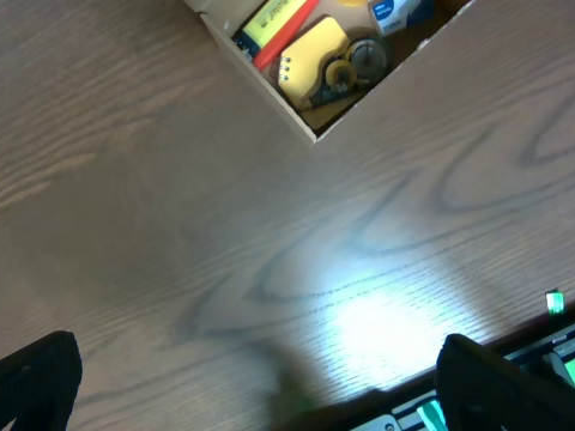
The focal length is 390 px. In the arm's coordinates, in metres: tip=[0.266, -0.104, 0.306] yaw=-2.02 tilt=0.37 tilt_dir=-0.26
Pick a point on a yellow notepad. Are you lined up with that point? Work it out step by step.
Yellow notepad: at (321, 43)
Spot straight below the gripper: (275, 221)
Error right in the image ≈ 0.041 m
Error up in the image ≈ 0.174 m
Image right, in the arm's axes = (cos(yaw), sin(yaw)) = (cos(-2.02), sin(-2.02)) = (-0.434, -0.901)
Image up, in the arm's axes = (-sin(yaw), cos(yaw)) = (0.901, -0.434)
Move = error right × image right + error up × image up = 0.041 × (-0.434, -0.901) + 0.174 × (0.901, -0.434) = (0.139, -0.112) m
New position = tip + move = (0.266, -0.104) + (0.139, -0.112) = (0.405, -0.216) m
Distance to move = √(0.139² + (-0.112)²) = 0.179 m
Lined up (within 0.02 m)? 0.179 ≥ 0.02, so no
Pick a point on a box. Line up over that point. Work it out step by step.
Box: at (404, 40)
Spot straight below the gripper: (275, 221)
Error right in the image ≈ 0.121 m
Error up in the image ≈ 0.178 m
Image right, in the arm's axes = (cos(yaw), sin(yaw)) = (cos(-2.02), sin(-2.02)) = (-0.434, -0.901)
Image up, in the arm's axes = (-sin(yaw), cos(yaw)) = (0.901, -0.434)
Move = error right × image right + error up × image up = 0.121 × (-0.434, -0.901) + 0.178 × (0.901, -0.434) = (0.108, -0.186) m
New position = tip + move = (0.266, -0.104) + (0.108, -0.186) = (0.374, -0.290) m
Distance to move = √(0.108² + (-0.186)²) = 0.215 m
Lined up to begin with (within 0.02 m)? 0.215 ≥ 0.02, so no
